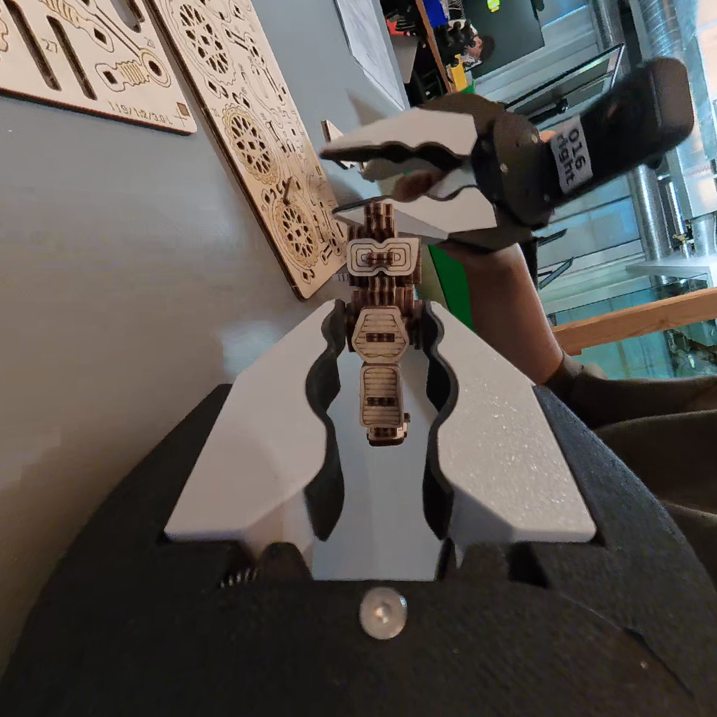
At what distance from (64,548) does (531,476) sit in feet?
0.30

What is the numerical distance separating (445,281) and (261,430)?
0.45 metres

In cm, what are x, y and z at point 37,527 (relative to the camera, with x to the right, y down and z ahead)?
(-6.0, 3.2, 8.1)

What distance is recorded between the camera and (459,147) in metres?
0.22

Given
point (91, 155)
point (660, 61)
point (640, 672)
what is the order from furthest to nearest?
point (660, 61) → point (91, 155) → point (640, 672)

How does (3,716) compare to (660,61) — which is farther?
(660,61)

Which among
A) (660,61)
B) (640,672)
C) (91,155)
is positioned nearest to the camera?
(640,672)

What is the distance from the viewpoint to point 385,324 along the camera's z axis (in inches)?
5.03

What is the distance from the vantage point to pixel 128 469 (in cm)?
9.9

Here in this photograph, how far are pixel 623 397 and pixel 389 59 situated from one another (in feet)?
1.84

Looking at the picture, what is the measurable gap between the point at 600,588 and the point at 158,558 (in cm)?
6.5

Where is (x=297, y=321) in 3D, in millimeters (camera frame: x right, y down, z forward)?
(-26, -17, 179)

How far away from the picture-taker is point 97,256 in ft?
0.34

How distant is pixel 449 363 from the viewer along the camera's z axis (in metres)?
0.10

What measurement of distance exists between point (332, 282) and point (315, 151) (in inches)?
3.37

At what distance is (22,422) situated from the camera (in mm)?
83

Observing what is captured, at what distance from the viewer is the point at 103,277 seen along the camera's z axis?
104mm

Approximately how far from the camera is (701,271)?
3529mm

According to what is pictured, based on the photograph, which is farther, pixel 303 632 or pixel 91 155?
pixel 91 155

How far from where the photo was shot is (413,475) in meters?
0.26

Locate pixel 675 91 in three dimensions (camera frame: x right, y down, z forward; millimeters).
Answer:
(154, -129, 174)
